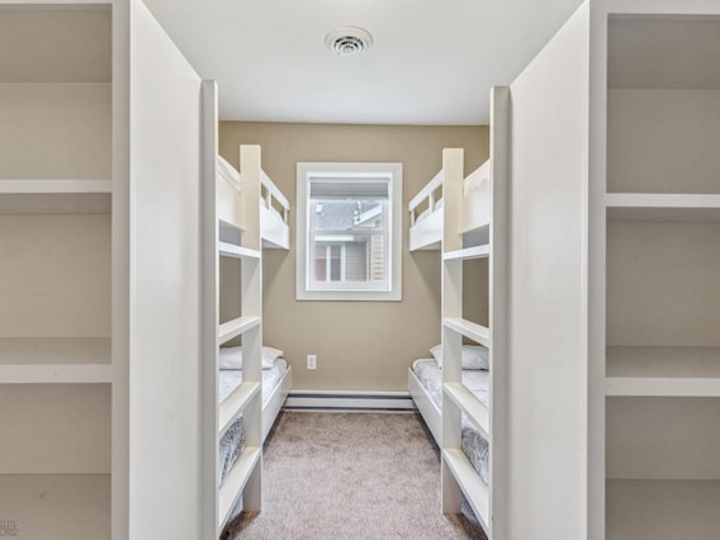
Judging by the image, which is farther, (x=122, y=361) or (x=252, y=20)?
(x=252, y=20)

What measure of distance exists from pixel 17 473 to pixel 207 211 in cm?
85

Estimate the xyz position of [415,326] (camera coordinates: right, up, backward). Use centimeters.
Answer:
(47, -48, -352)

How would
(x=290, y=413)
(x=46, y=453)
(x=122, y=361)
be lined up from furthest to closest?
(x=290, y=413) > (x=46, y=453) > (x=122, y=361)

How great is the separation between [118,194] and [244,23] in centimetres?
174

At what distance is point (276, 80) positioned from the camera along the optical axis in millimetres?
2708

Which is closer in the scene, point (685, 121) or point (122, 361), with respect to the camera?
point (122, 361)

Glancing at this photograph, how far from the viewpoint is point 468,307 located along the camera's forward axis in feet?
11.6

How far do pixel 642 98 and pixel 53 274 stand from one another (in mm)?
1578

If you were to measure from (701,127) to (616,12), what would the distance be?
448 mm

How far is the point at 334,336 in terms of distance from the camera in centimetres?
350

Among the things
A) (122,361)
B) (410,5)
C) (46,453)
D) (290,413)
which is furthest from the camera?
(290,413)

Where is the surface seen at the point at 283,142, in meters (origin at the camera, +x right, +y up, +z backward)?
(-0.66, 1.09, -3.47)

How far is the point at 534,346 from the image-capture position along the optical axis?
1057 mm

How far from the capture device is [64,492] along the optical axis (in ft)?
3.23

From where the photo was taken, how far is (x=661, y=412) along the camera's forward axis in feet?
3.40

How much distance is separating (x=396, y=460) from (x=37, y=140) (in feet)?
7.35

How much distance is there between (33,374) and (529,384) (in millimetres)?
1142

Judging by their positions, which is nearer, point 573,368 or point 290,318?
point 573,368

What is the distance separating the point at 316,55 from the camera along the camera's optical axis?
2.40 m

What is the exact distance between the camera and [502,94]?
1.26 metres

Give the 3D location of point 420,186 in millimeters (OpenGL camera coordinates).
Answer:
(517, 716, -3538)

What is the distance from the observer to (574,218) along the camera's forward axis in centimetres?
86
